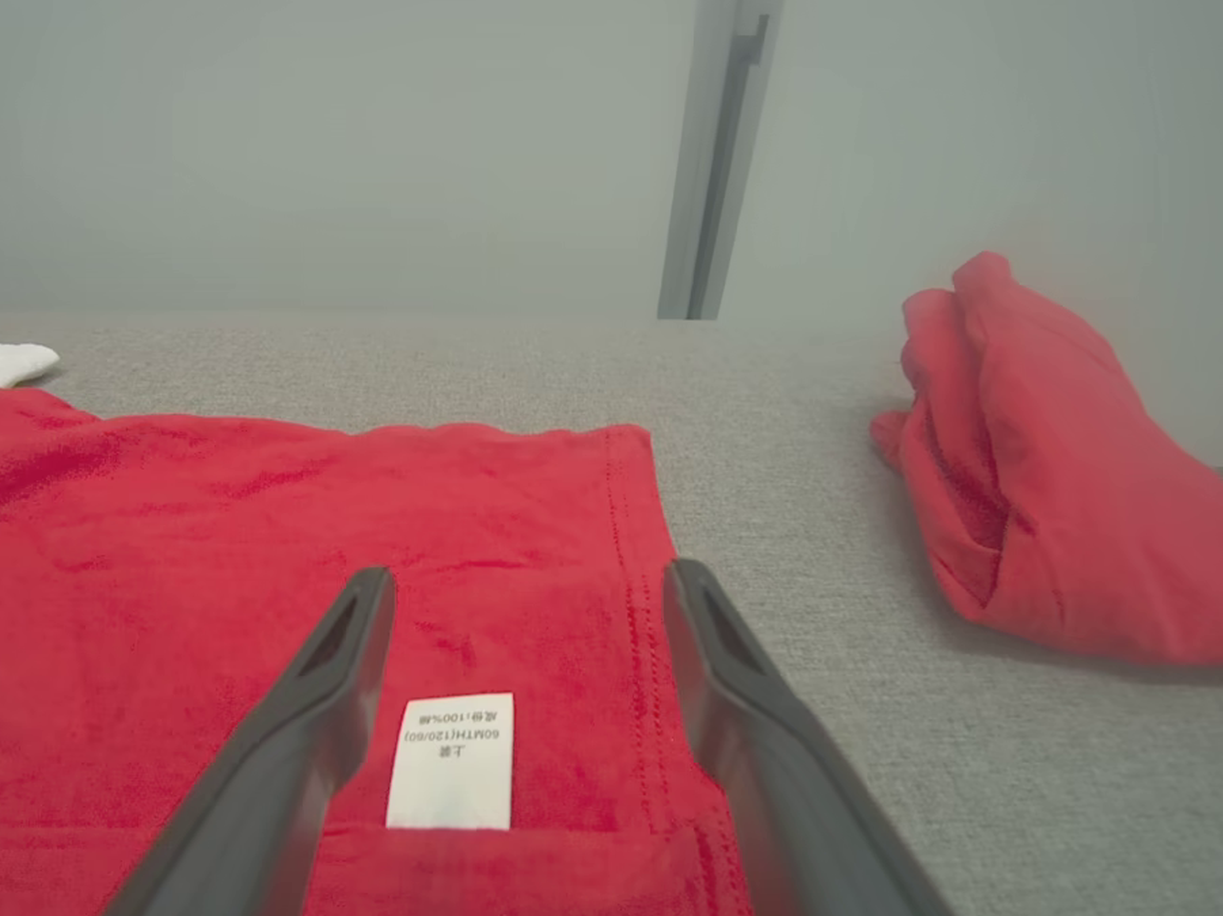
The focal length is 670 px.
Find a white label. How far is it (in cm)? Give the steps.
Pixel: (454, 760)
Edges: (449, 827), (451, 696)
Size in pixels = sqrt((451 - 449)^2 + (827 - 696)^2) = 131 px
Real size ≈ 3.0 cm
Depth = focal length * real size / size in pixels = 670 * 3.0 / 131 = 15.3 cm
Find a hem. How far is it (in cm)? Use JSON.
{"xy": [633, 497], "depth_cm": 22.9}
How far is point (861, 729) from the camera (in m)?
0.17
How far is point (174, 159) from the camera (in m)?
0.59
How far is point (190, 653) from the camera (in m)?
0.17
